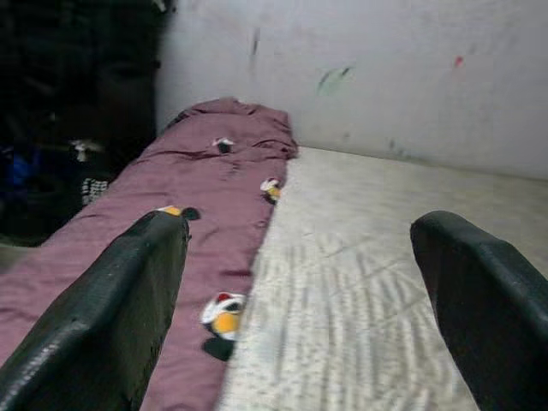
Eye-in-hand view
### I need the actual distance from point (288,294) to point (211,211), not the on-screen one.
around 29.2 centimeters

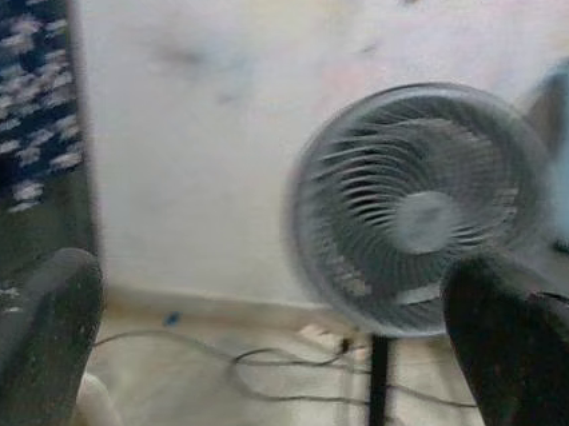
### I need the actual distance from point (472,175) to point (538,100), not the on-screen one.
around 74.1 centimeters

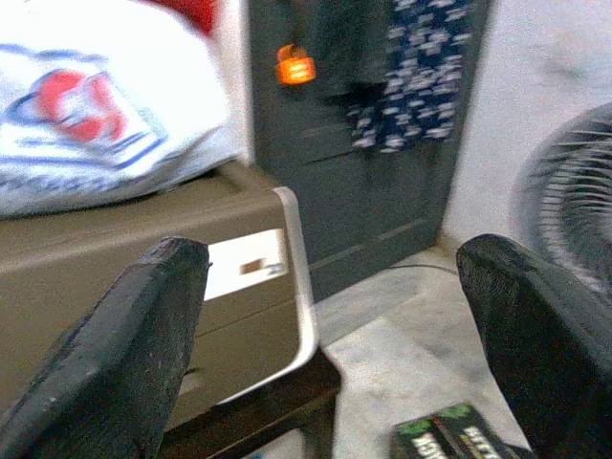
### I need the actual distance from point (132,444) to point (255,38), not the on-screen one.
around 81.3 centimeters

